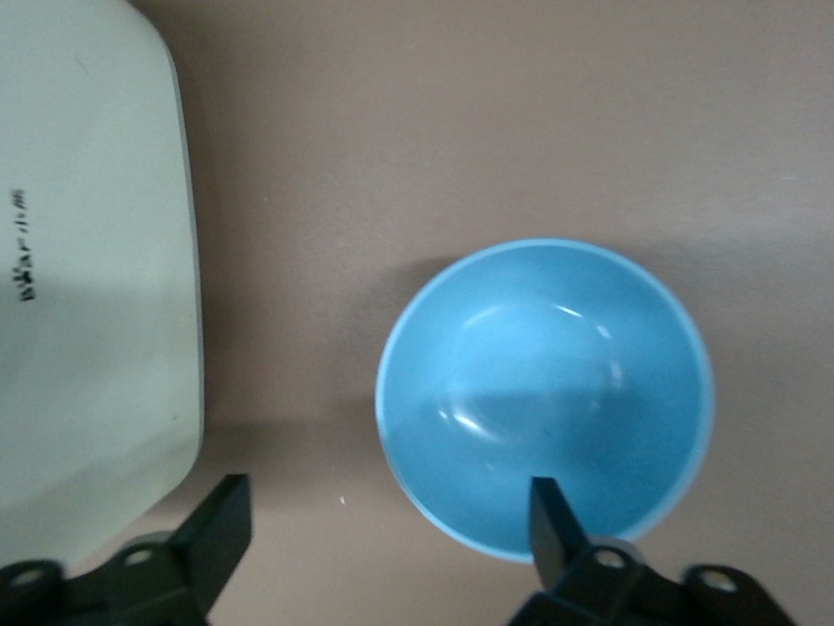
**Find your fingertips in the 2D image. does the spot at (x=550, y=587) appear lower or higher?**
lower

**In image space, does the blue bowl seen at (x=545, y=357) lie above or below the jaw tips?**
above

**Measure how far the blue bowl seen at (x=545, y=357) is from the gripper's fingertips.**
0.116 m

